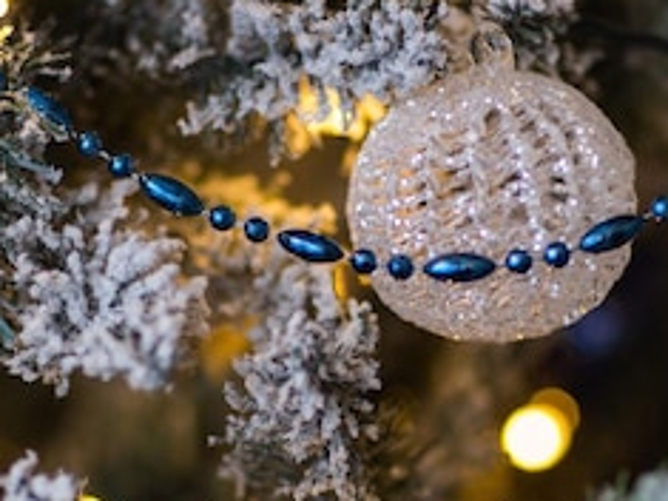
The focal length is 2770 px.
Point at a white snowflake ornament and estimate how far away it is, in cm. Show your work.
Pixel: (493, 203)
Edge pixels: (442, 334), (538, 75)
Apparent size = √((538 − 442)² + (334 − 75)²) = 276 px
True size ≈ 7.7 cm
Distance = focal length × true size / apparent size = 2770 × 7.7 / 276 = 77.3 cm
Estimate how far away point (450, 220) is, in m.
0.771
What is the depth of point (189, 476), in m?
0.999
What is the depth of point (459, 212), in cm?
77.0
